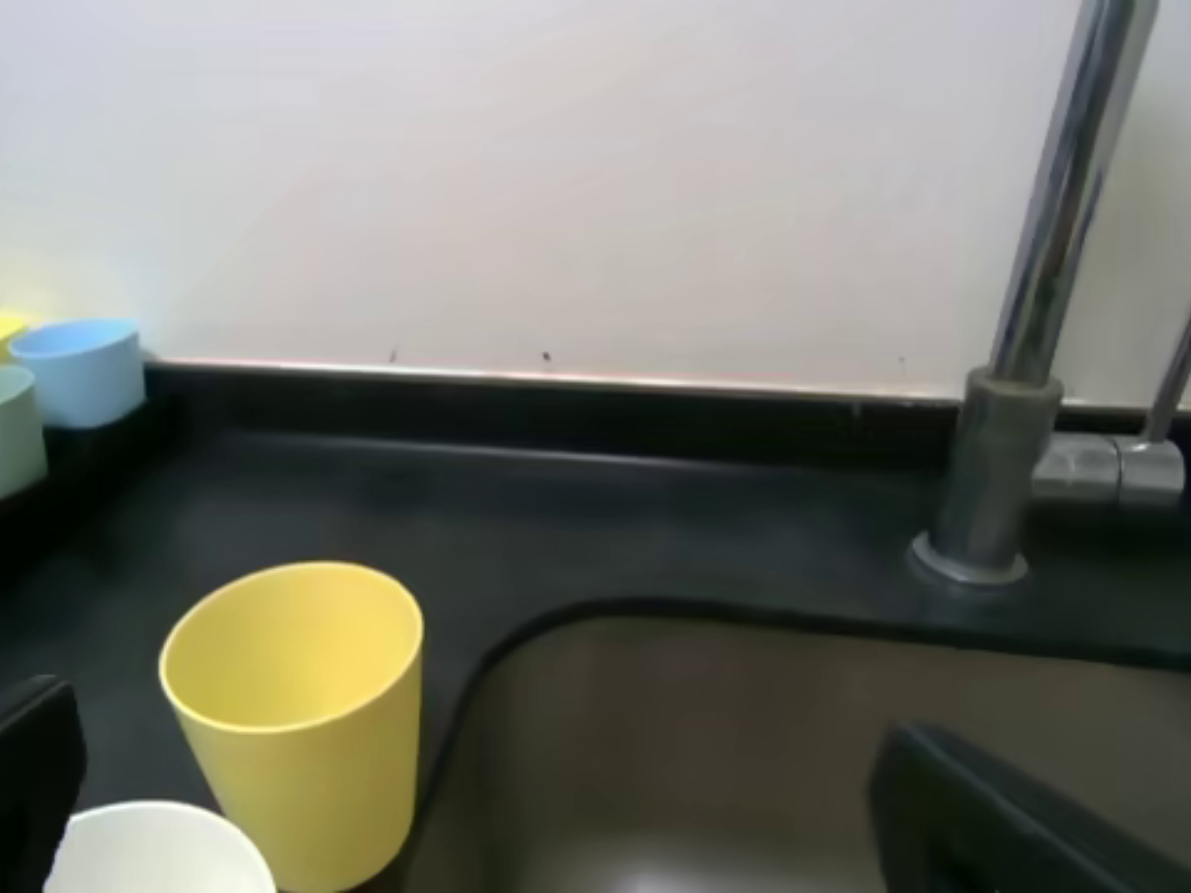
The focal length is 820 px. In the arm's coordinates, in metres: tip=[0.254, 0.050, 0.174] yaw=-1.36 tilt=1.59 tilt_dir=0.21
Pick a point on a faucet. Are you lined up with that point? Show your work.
Faucet: pixel (1040, 373)
Going straight down, the gripper lands: below the picture
Gap right in the picture ~ 0.243 m
Gap up in the picture ~ 0.271 m
Picture right, in the arm's axes = (cos(yaw), sin(yaw)) = (cos(-1.36), sin(-1.36)) = (0.209, -0.978)
Picture up, in the arm's axes = (-sin(yaw), cos(yaw)) = (0.978, 0.209)
Move = gap right * picture right + gap up * picture up = 0.243 * (0.209, -0.978) + 0.271 * (0.978, 0.209) = (0.316, -0.181) m
Goal = tip + move = (0.254, 0.050) + (0.316, -0.181) = (0.570, -0.131) m
Distance to move = sqrt(0.316**2 + (-0.181)**2) = 0.364 m
Lined up (within 0.02 m)? 0.364 >= 0.02, so no
